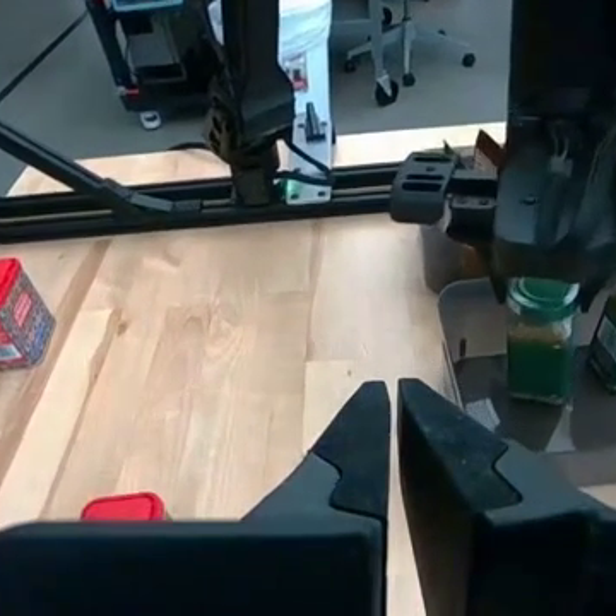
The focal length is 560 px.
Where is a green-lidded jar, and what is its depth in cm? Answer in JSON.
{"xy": [541, 302], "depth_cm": 35.1}
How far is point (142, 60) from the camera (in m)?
2.66
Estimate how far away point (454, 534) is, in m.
0.07
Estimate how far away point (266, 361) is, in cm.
48.9
